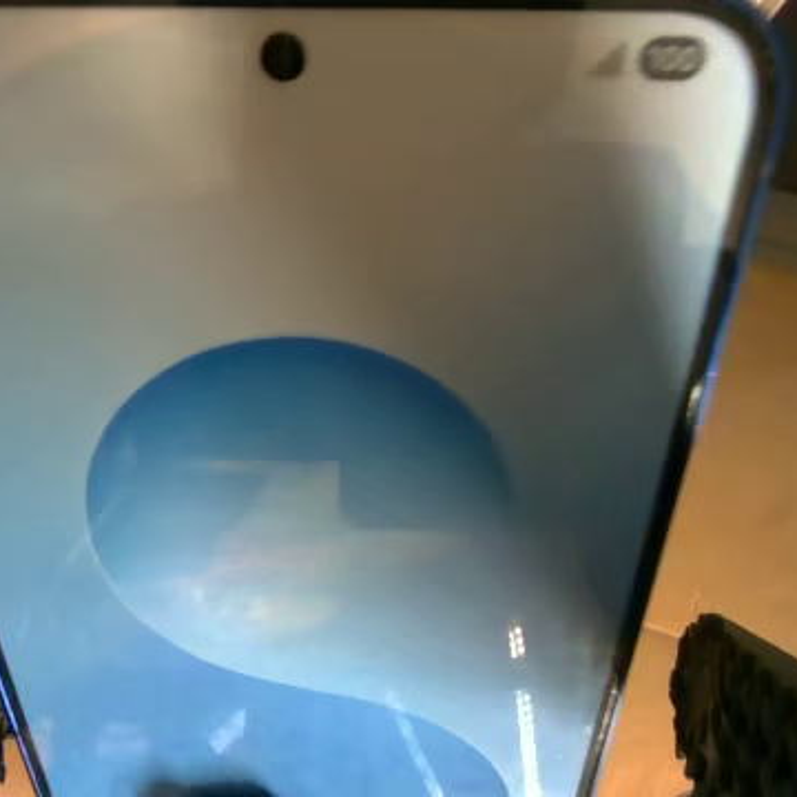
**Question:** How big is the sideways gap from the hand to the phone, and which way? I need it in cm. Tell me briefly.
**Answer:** From here, 0.5 centimeters left.

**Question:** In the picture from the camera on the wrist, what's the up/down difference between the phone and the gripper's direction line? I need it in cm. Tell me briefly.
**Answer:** Just 5.5 centimeters up.

